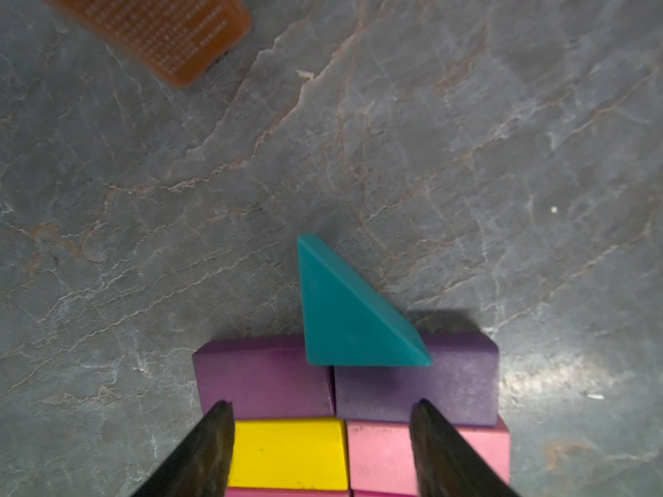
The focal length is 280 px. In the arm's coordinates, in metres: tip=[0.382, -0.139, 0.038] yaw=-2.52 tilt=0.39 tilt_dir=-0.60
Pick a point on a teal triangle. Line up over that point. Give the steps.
Teal triangle: pixel (350, 321)
Going straight down, the gripper lands at: (327, 382)
Gap right in the picture ~ 0.010 m
Gap up in the picture ~ 0.030 m
Picture right, in the arm's axes = (cos(yaw), sin(yaw)) = (cos(-2.52), sin(-2.52)) = (-0.813, -0.582)
Picture up, in the arm's axes = (-sin(yaw), cos(yaw)) = (0.582, -0.813)
Move = gap right * picture right + gap up * picture up = 0.010 * (-0.813, -0.582) + 0.030 * (0.582, -0.813) = (0.009, -0.030) m
Target = tip + move = (0.382, -0.139) + (0.009, -0.030) = (0.391, -0.169) m
Length of the move = sqrt(0.009**2 + (-0.030)**2) = 0.031 m
Already lined up (within 0.02 m)? 0.031 >= 0.02, so no
